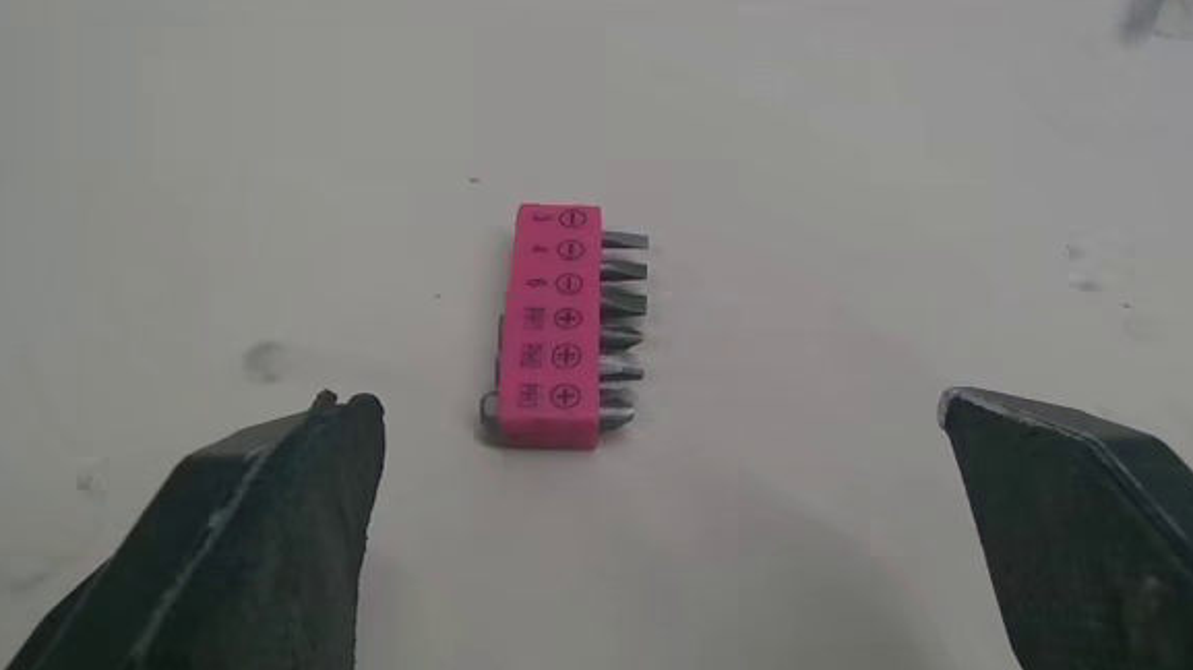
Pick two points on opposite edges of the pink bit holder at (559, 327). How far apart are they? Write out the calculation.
Physical size: about 2.5 cm
Endpoints: (501, 316), (639, 343)
Size in the image = sqrt((639 - 501)^2 + (343 - 316)^2) = 141 px
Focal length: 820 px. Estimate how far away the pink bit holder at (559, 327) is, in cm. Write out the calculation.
Depth = focal length * physical size / size in the image = 820 * 2.5 / 141 = 14.5 cm
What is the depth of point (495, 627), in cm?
11.6
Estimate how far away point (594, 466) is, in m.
0.135
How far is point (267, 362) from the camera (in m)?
0.146
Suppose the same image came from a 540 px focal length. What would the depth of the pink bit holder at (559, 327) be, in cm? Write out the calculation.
Depth = focal length * physical size / size in the image = 540 * 2.5 / 141 = 9.6 cm
